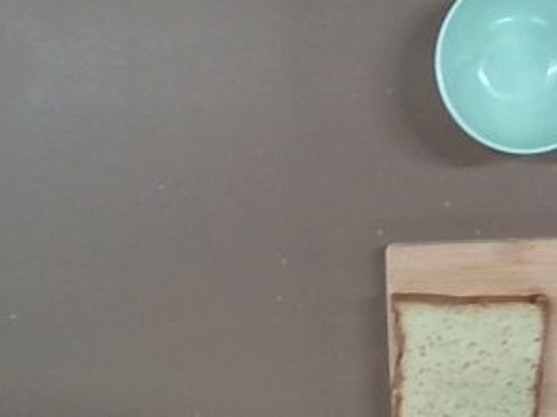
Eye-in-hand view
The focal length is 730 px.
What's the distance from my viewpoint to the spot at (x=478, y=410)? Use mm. The spot at (x=478, y=410) sits about 534 mm away.
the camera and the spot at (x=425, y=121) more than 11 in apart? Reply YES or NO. YES
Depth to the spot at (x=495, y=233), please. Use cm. About 53.4 cm from the camera.
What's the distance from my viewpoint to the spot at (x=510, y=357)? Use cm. Estimated at 52.5 cm.
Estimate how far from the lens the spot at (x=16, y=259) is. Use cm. I'd estimate 59.4 cm.
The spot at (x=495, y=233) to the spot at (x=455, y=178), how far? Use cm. Best guess: 5.1 cm.
